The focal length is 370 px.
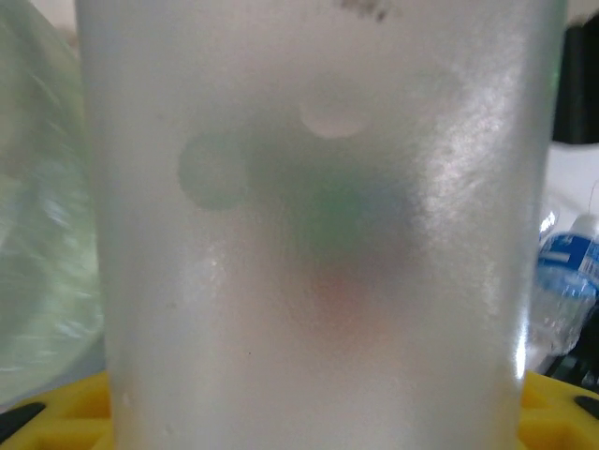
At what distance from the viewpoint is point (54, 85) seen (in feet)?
0.481

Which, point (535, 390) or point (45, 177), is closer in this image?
point (535, 390)

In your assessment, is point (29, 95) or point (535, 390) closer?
point (535, 390)

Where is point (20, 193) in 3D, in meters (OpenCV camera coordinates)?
(-0.103, -0.011, 0.134)

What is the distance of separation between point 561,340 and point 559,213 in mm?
161

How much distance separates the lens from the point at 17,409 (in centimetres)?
6.3

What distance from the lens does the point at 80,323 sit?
0.145 meters

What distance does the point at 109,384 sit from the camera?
0.068 m

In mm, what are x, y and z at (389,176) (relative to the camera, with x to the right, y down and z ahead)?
(12, -7, 51)

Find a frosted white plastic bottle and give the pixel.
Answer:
[318, 244]

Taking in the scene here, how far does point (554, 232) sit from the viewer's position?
1.481 feet

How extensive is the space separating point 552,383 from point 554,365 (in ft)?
1.365

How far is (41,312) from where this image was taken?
0.136 m

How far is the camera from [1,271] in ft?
0.422

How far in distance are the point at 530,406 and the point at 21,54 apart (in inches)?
7.69

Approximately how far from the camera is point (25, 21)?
0.513ft

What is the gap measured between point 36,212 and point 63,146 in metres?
0.028
